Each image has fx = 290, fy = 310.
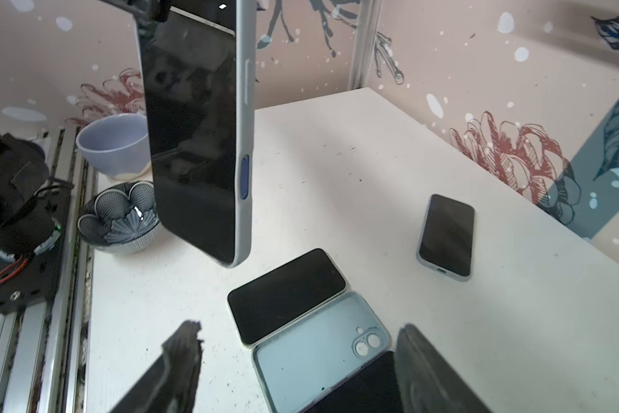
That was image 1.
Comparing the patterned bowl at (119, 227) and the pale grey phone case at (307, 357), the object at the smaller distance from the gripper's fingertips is the pale grey phone case.
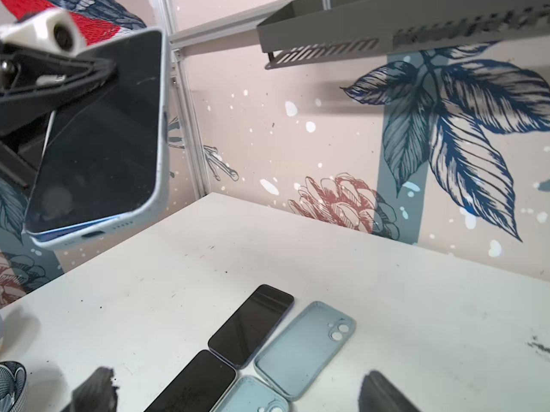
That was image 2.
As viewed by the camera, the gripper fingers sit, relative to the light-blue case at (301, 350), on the left.
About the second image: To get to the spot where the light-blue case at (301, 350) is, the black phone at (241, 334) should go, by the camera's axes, 0.083 m to the right, 0.010 m down and 0.030 m back.
